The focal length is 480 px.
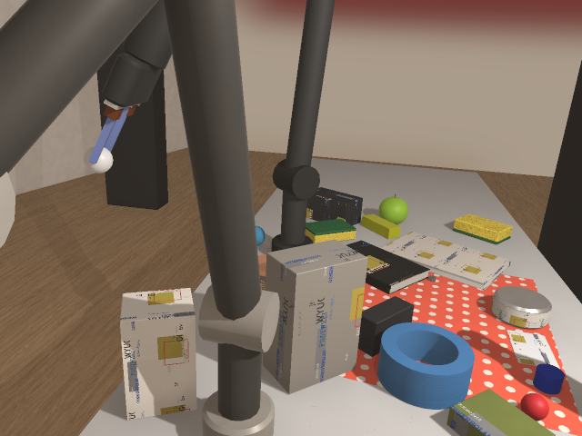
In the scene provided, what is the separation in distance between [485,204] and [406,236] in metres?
0.442

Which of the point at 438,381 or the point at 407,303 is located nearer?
the point at 438,381

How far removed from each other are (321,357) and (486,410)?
0.630 feet

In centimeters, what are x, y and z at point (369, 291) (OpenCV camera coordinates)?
(13.7, 12.8, 83.9)

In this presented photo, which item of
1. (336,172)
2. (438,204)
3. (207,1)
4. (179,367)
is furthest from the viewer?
(336,172)

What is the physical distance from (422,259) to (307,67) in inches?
16.90

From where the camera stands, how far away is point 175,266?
2470mm

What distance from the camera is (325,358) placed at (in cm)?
59.0

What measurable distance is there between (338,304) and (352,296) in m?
0.021

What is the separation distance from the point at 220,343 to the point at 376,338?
26.1 cm

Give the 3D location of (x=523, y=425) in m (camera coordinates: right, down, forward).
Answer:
(0.247, 0.221, 0.511)

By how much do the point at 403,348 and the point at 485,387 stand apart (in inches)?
4.29

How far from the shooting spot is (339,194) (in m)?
1.172

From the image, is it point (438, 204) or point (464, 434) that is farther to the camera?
point (438, 204)

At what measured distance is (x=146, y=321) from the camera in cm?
49.1

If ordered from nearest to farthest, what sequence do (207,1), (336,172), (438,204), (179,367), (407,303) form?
(207,1)
(179,367)
(407,303)
(438,204)
(336,172)

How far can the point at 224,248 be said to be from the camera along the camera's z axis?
1.281 feet

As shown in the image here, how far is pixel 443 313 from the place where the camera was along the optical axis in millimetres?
777

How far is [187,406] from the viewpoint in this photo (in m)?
0.539

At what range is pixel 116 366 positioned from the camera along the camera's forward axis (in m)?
1.687

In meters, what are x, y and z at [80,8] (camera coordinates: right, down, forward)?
(-0.102, -0.102, 0.234)

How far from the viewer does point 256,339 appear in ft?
1.435
